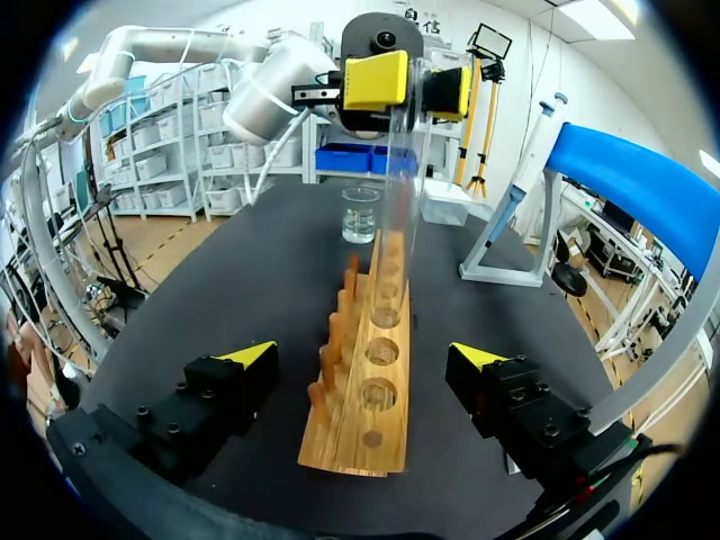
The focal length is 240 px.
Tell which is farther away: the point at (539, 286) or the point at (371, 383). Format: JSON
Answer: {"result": "point at (539, 286)"}
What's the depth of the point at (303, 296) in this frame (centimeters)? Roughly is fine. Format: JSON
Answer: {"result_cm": 30}
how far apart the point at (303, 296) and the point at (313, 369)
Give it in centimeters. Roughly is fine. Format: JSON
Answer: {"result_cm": 11}
